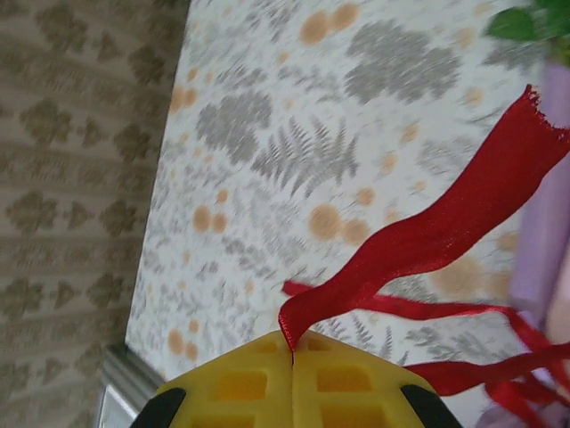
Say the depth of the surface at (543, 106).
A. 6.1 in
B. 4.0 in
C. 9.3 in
C. 9.3 in

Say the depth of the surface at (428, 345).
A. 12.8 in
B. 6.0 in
A. 12.8 in

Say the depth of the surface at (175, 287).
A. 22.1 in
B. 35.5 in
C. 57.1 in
A. 22.1 in

